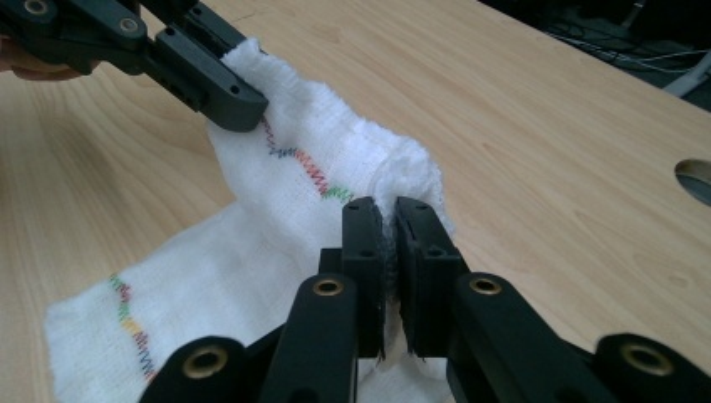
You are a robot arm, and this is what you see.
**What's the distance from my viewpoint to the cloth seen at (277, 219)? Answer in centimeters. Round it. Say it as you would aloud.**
twelve centimetres

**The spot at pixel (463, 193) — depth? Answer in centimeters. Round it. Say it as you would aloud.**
twenty-four centimetres

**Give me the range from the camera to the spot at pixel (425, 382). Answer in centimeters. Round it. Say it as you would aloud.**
sixteen centimetres

